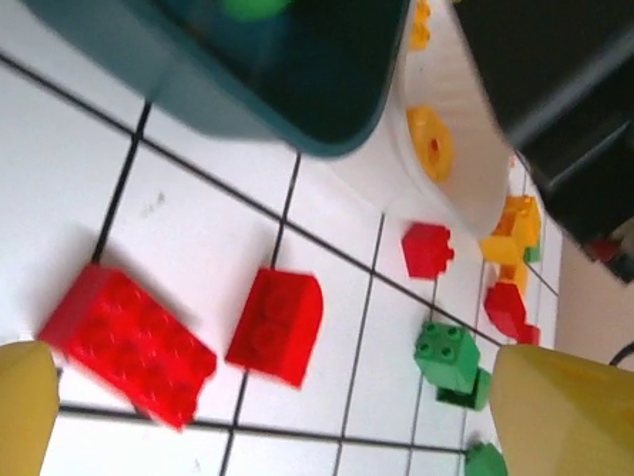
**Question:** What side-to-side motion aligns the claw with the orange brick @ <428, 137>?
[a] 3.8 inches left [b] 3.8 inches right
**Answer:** [b]

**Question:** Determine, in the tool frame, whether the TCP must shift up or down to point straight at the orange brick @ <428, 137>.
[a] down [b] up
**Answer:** [a]

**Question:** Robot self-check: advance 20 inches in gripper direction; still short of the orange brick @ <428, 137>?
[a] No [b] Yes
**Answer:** [a]

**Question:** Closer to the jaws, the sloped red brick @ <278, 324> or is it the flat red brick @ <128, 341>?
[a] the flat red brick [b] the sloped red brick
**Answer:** [a]

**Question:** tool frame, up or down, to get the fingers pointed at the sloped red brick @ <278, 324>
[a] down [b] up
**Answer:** [a]

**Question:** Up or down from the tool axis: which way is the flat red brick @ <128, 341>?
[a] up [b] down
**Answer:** [b]

